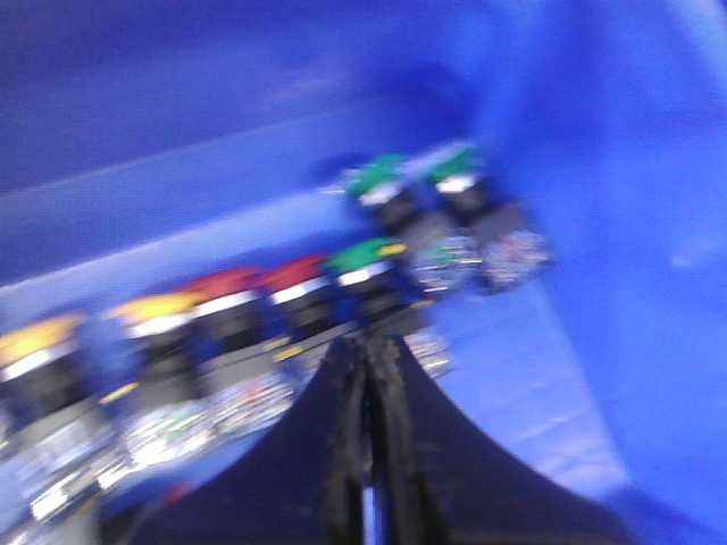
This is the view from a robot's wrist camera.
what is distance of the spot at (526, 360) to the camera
It's roughly 30.5 cm from the lens.
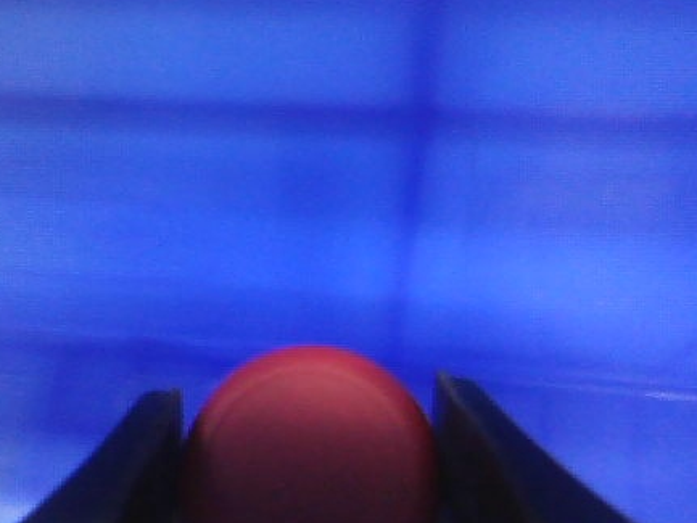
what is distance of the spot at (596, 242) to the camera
It's roughly 10.8 cm from the lens.
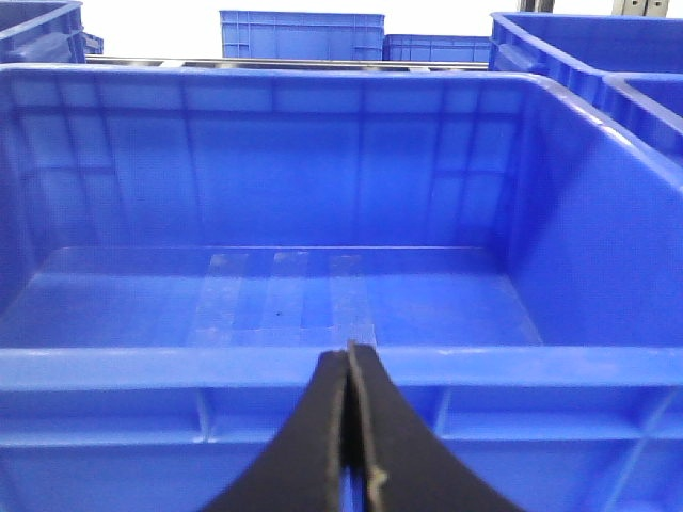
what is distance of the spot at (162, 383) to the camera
It's roughly 13.4 cm from the lens.
